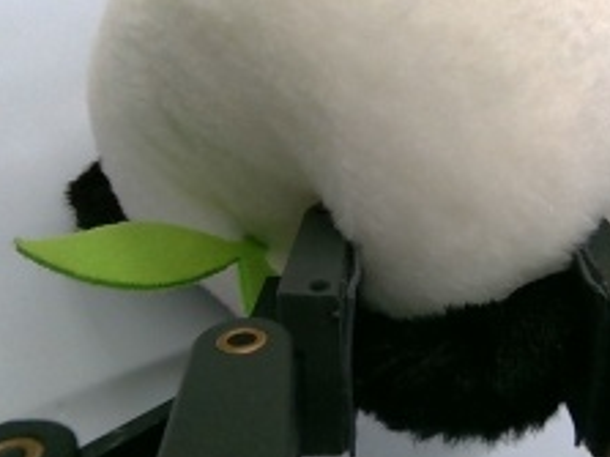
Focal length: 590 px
What is the direct line distance between pixel (337,324) and the green felt leaf at (138,255)? [millimetres]
46
What is the direct line distance between pixel (50,140) and the plush panda at (419,91)? [millimetres]
114
What is the direct line distance between pixel (529,69) and pixel (151,124)? [millimetres]
62
What is the direct line distance between pixel (578,236) and pixel (118,50)? [millimetres]
76
Between pixel (50,140) and the green felt leaf at (138,255), which is at greater depth?
pixel (50,140)
Depth to the plush panda at (419,91), please. [millimetres]
94
Please report the distance between the lens and pixel (529,69). [millimetres]
91
How far back from the lens is pixel (151,124)? [millimetres]
102
